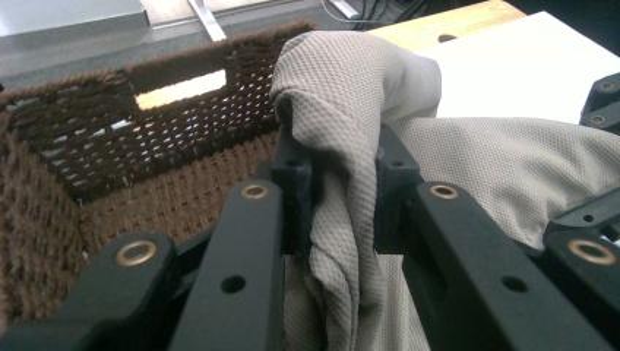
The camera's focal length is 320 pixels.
Prompt: Which one is closer up, pixel column 502, row 185 or the cloth at pixel column 351, row 110?
Response: The cloth at pixel column 351, row 110

Prompt: How far into the scene is pixel column 604, row 211, counting from the camera?
Response: 133 mm

Prompt: What is the depth value of pixel column 104, row 114?
Response: 261 mm

Prompt: Depth ordering question: pixel column 331, row 27 in front of pixel column 133, row 258 relative to the camera? Write 1 for yes and 0 for no.
Response: 0

Prompt: I need the actual distance from the cloth at pixel column 351, row 110 to pixel column 104, row 114, not the on-screen one.
Response: 253 mm

Prompt: pixel column 141, row 152 or pixel column 87, row 43 nearer to camera
Response: Pixel column 141, row 152

